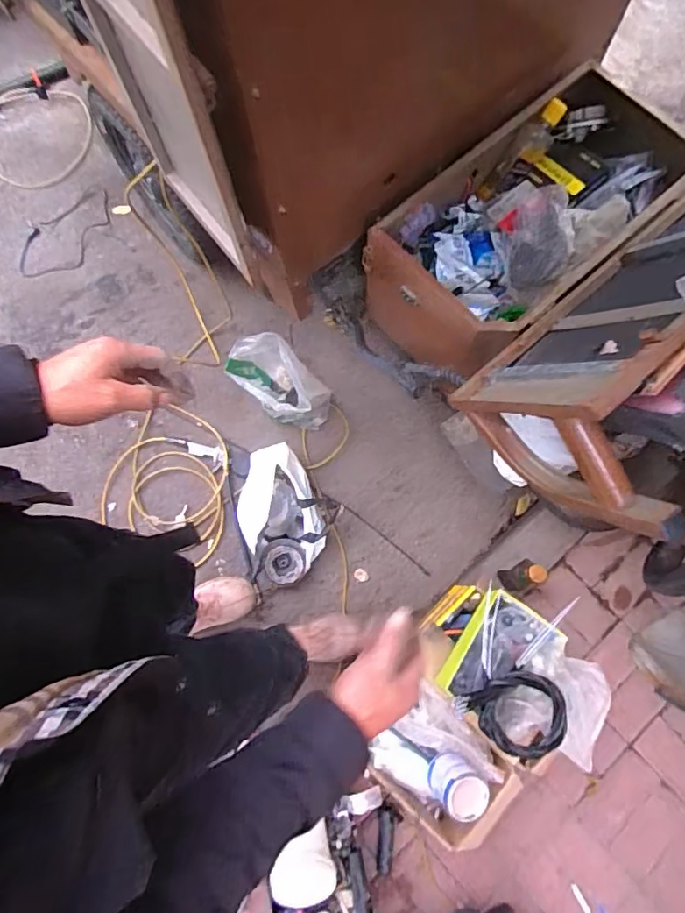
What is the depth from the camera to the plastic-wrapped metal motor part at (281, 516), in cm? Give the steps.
Edge pixels: (284, 443), (284, 588)
True size across the line of sight: about 38.4 cm
Apparent size = 588 - 443 = 145 px
Focal length: about 530 px
Depth = focal length * true size / apparent size = 530 * 38.4 / 145 = 140.4 cm
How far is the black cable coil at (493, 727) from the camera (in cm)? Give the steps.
Edge pixels: (498, 677), (548, 754)
True size across the line of sight: about 16.9 cm
Apparent size = sqrt((548 - 498)^2 + (754 - 677)^2) = 92 px
Depth = focal length * true size / apparent size = 530 * 16.9 / 92 = 97.4 cm
